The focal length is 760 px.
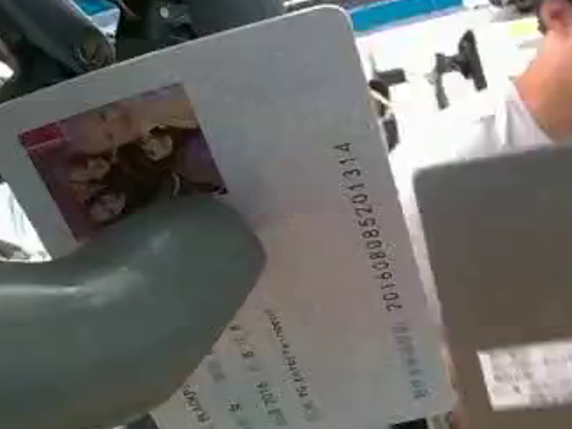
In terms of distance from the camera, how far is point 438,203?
330mm

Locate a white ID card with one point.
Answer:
(313, 212)

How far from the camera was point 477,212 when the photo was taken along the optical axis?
12.92 inches

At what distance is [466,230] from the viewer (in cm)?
33.0

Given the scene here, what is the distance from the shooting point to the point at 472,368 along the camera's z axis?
34.0 cm

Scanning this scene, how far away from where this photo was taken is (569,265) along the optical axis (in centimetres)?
32.6

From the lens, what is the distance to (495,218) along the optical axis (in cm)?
32.7

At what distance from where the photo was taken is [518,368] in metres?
0.336

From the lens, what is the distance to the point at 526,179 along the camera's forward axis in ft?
1.057
